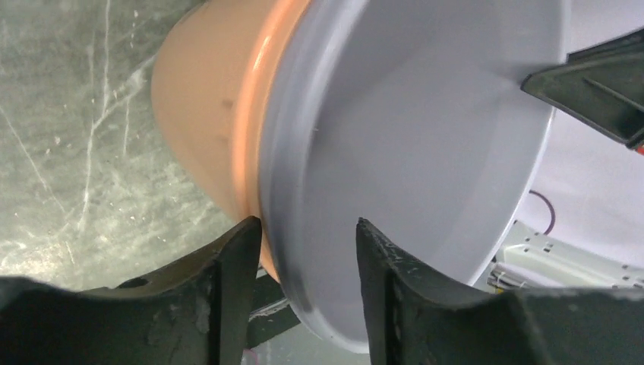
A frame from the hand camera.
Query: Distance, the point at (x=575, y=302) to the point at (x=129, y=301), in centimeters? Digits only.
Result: 5.7
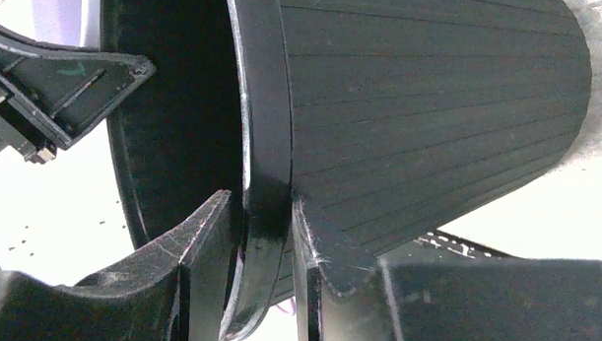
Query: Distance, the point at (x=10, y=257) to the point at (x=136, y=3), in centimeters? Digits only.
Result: 42.2
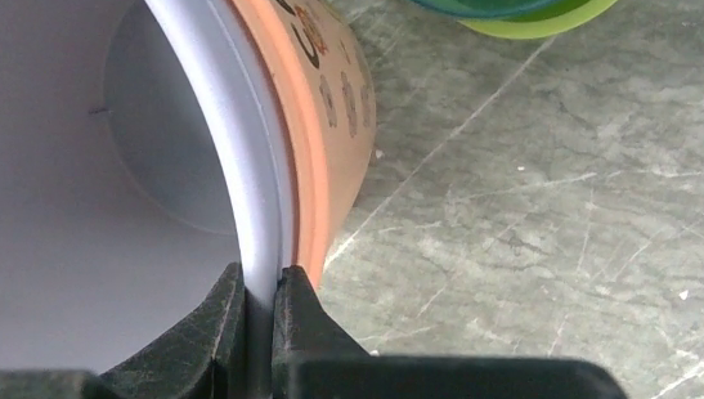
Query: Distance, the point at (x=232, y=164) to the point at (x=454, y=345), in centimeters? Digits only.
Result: 35.2
